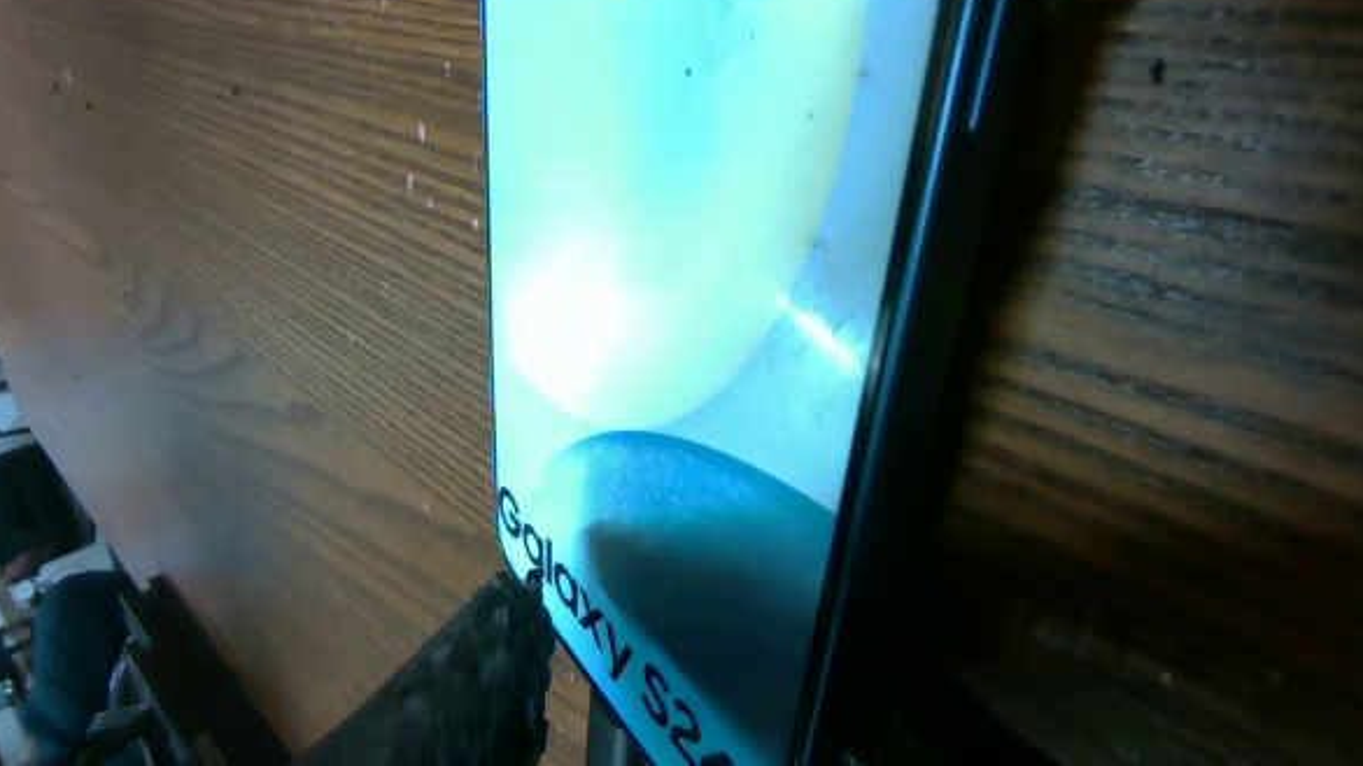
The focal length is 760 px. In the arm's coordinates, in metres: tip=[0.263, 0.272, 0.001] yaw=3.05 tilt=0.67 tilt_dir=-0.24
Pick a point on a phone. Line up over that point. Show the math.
Phone: at (744, 77)
Spot straight below the gripper: (693, 621)
Gap right in the image ≈ 0.007 m
Gap up in the image ≈ 0.064 m
Image right, in the arm's axes = (cos(yaw), sin(yaw)) = (cos(3.05), sin(3.05)) = (-0.996, 0.091)
Image up, in the arm's axes = (-sin(yaw), cos(yaw)) = (-0.091, -0.996)
Move = gap right * image right + gap up * image up = 0.007 * (-0.996, 0.091) + 0.064 * (-0.091, -0.996) = (-0.013, -0.063) m
Goal = tip + move = (0.263, 0.272) + (-0.013, -0.063) = (0.250, 0.209) m
Distance to move = sqrt((-0.013)^2 + (-0.063)^2) = 0.064 m
Lined up before moving (within 0.02 m)? 0.064 >= 0.02, so no
